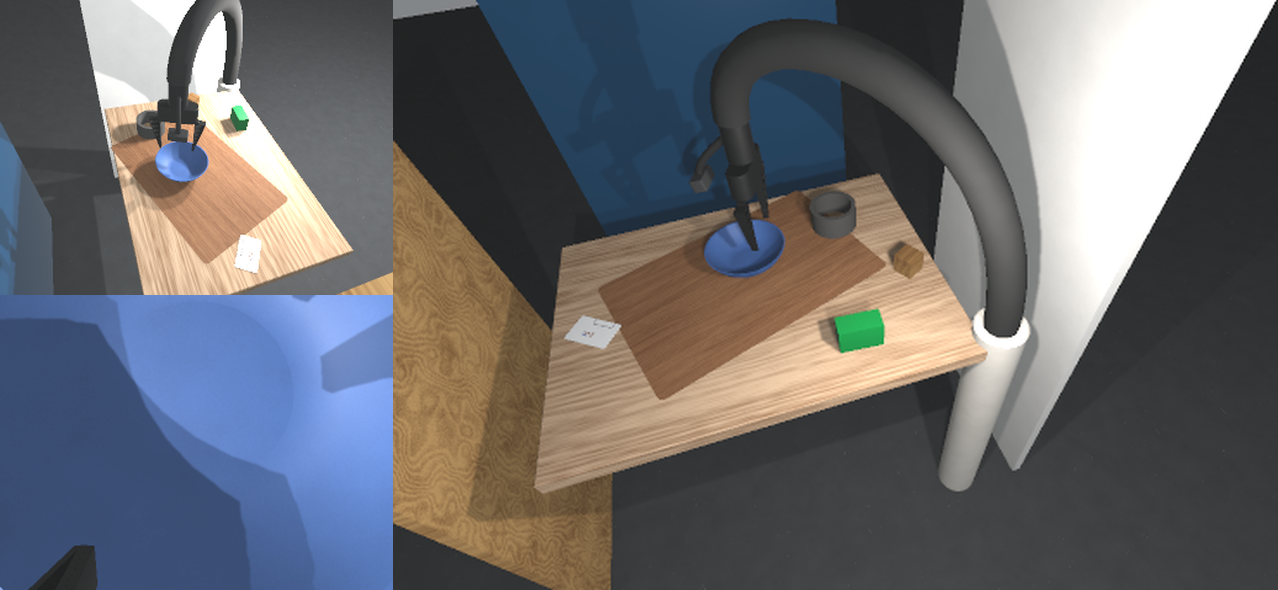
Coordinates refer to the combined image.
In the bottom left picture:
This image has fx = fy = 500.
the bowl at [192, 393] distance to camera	173 mm
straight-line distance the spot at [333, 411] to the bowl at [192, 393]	48 mm
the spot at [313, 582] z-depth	167 mm
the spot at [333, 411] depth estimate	168 mm
